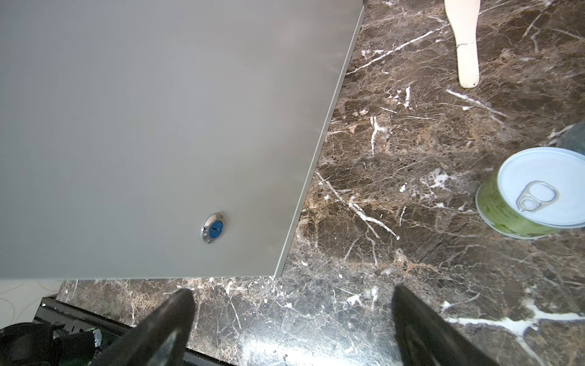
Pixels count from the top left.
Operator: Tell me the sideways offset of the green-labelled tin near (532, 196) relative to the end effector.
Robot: Should be 23.3 centimeters right.
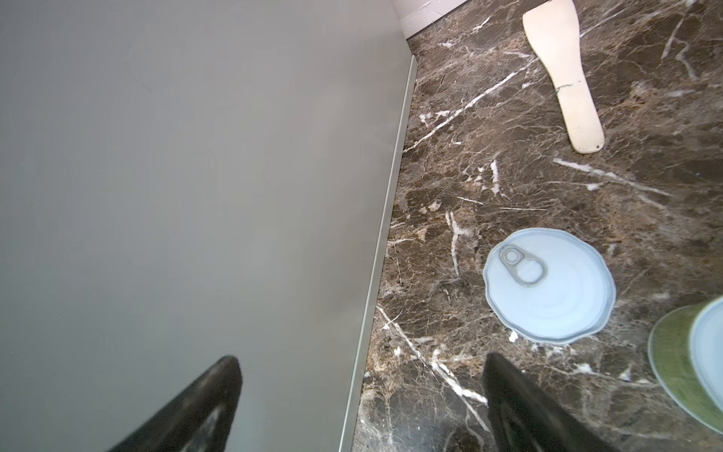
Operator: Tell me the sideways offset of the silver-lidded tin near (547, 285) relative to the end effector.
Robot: Should be 13.2 centimeters right.
